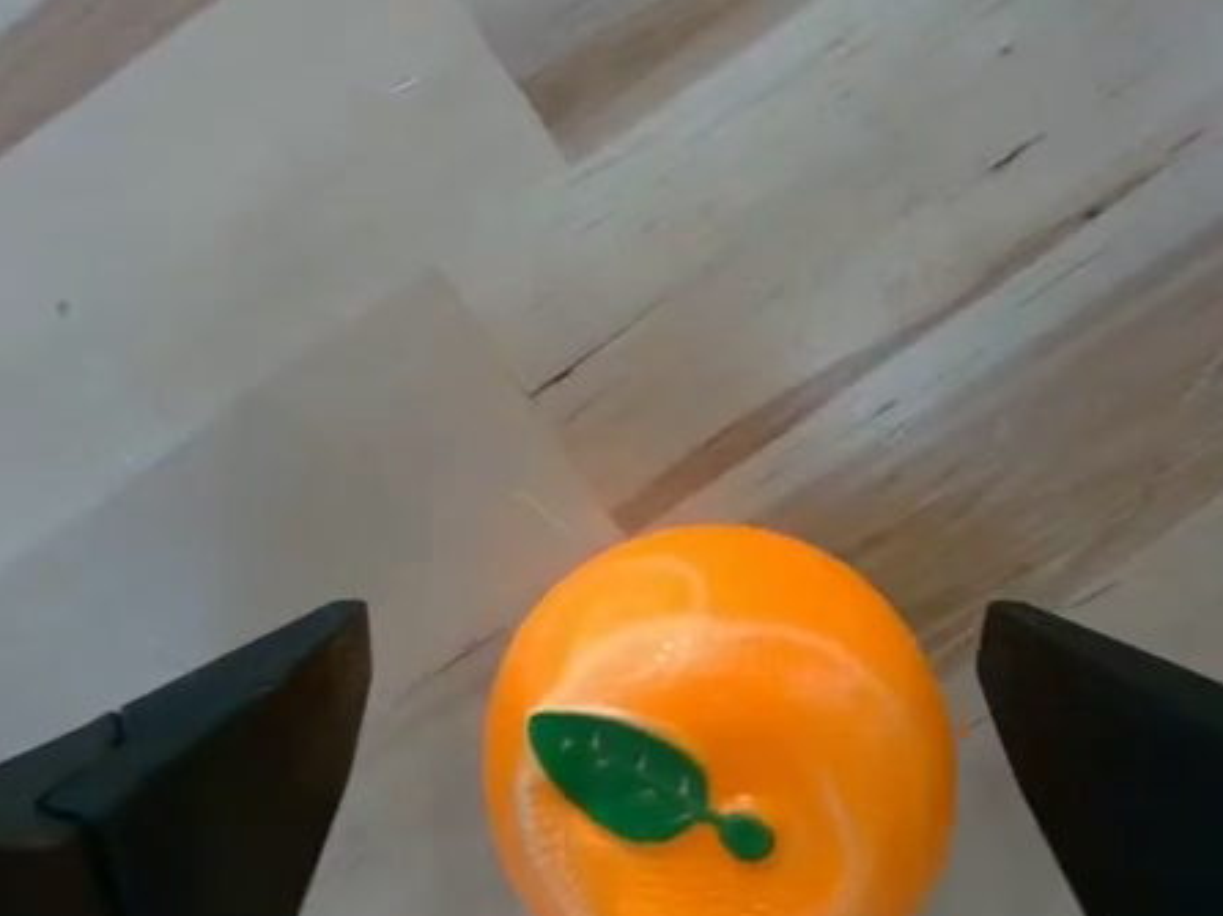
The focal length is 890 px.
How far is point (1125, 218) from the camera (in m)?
0.115
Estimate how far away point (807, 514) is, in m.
0.119
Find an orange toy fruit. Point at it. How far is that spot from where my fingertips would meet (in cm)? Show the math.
Where the fingertips would meet: at (698, 650), depth ≈ 11.0 cm
Orange toy fruit: at (719, 747), depth ≈ 8.0 cm
Ahead = object depth - fingertip depth = 8.0 - 11.0 = -3.0 cm
Right of the fingertips ≈ -0.1 cm
Down from the fingertips ≈ 0.4 cm
Total distance = sqrt(ahead^2 + right^2 + down^2) = sqrt((-3.0)^2 + (-0.1)^2 + 0.4^2) = 3.0 cm
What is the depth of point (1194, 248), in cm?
11.6
